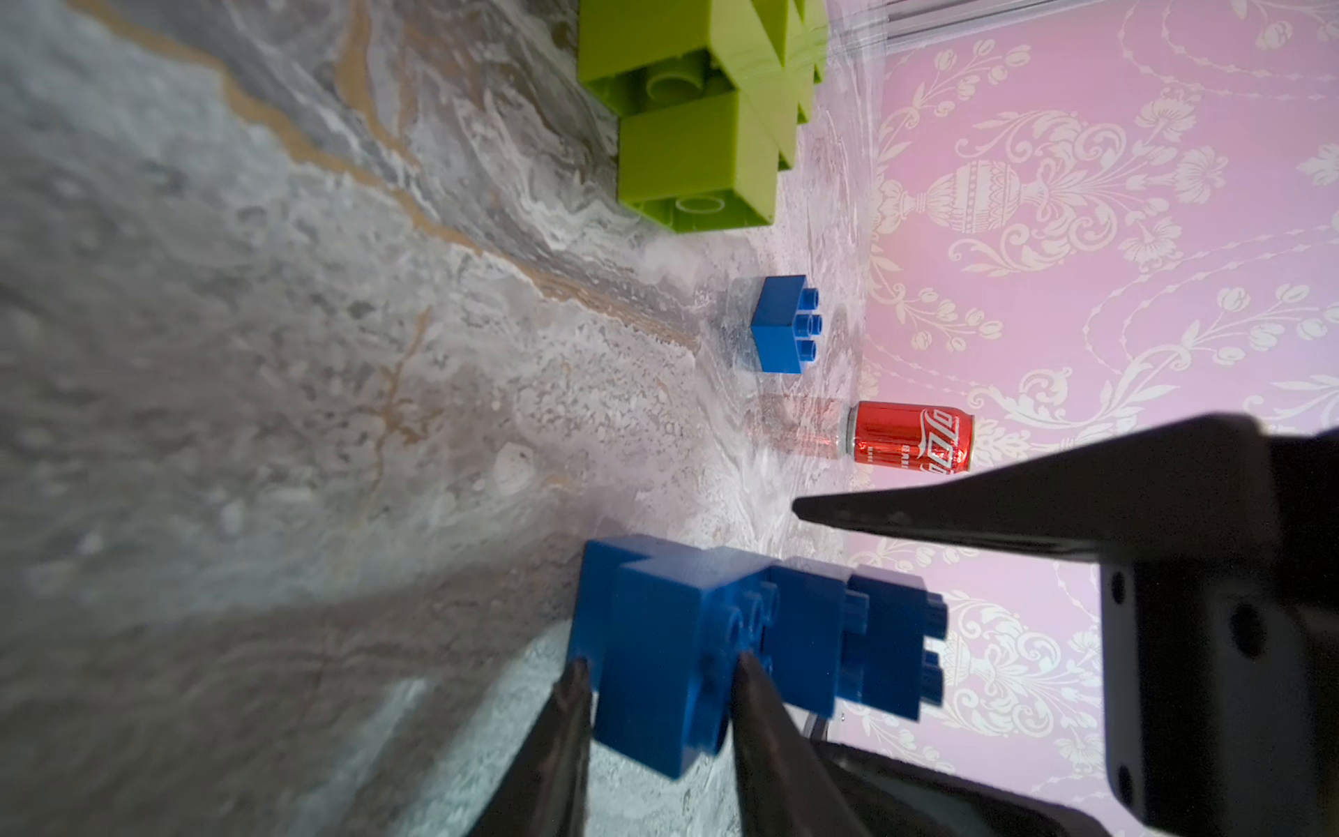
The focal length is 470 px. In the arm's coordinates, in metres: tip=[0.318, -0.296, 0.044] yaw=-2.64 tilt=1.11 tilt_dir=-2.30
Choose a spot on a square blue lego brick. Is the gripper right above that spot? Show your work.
Square blue lego brick: at (788, 323)
Where the gripper would land: (665, 676)
Error right in the picture ≈ 0.137 m
Error up in the picture ≈ 0.066 m
Picture right, in the arm's axes = (cos(yaw), sin(yaw)) = (cos(-2.64), sin(-2.64)) = (-0.877, -0.481)
Picture up, in the arm's axes = (-sin(yaw), cos(yaw)) = (0.481, -0.877)
Move = error right × picture right + error up × picture up = 0.137 × (-0.877, -0.481) + 0.066 × (0.481, -0.877) = (-0.088, -0.124) m
Goal = tip + move = (0.318, -0.296) + (-0.088, -0.124) = (0.230, -0.420) m
Distance to move = √((-0.088)² + (-0.124)²) = 0.152 m
Lined up (within 0.02 m)? 0.152 ≥ 0.02, so no
